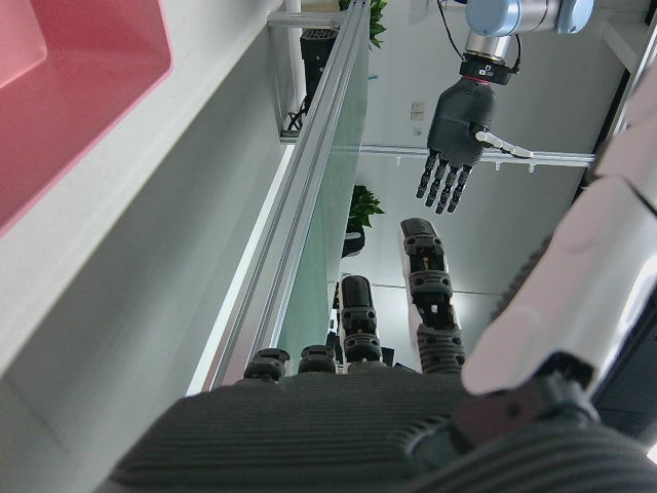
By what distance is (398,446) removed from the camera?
81 millimetres

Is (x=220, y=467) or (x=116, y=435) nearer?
(x=220, y=467)

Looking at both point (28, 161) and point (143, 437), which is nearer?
point (143, 437)

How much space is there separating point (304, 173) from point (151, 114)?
0.202m

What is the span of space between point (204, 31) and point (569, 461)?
0.782 meters

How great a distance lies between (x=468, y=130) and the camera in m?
0.955

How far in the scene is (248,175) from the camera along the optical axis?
3.359ft

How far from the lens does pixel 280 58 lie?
119.6 centimetres

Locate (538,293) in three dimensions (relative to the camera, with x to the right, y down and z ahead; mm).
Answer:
(34, 7, 79)

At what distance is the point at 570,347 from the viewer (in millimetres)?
74

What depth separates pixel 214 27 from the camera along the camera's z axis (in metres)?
0.754

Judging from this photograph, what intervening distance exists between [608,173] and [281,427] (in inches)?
2.82

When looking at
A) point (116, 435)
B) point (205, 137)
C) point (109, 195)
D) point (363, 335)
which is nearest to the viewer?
point (363, 335)

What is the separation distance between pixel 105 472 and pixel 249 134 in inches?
26.76

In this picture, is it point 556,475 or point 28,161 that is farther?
point 28,161

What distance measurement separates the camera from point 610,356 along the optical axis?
0.250 feet

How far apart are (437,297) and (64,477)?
1.640ft

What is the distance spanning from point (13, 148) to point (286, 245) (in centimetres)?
28.3

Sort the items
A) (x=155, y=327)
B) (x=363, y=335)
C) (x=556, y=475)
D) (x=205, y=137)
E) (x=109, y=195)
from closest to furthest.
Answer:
(x=556, y=475) → (x=363, y=335) → (x=109, y=195) → (x=155, y=327) → (x=205, y=137)

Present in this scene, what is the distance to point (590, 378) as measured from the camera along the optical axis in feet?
0.245

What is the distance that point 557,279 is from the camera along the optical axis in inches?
3.04

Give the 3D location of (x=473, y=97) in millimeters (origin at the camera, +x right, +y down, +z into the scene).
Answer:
(282, -300, 933)

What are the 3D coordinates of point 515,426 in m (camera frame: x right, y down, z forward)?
(0.028, 0.027, 0.071)
